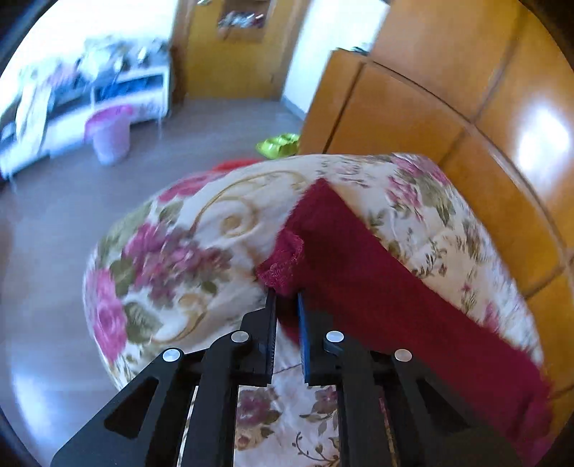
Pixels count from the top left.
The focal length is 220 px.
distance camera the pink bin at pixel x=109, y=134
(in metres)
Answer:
Its depth is about 0.765 metres.
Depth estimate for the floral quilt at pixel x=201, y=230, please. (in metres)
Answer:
The floral quilt at pixel x=201, y=230 sits about 0.129 metres away.
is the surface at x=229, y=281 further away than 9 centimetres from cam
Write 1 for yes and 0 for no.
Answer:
1
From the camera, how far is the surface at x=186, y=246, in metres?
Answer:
Somewhere near 0.123 metres.
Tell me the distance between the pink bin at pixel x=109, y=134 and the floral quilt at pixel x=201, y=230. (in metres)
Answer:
Roughly 1.192 metres.
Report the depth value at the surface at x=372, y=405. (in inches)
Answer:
Estimated at 1.7 inches.
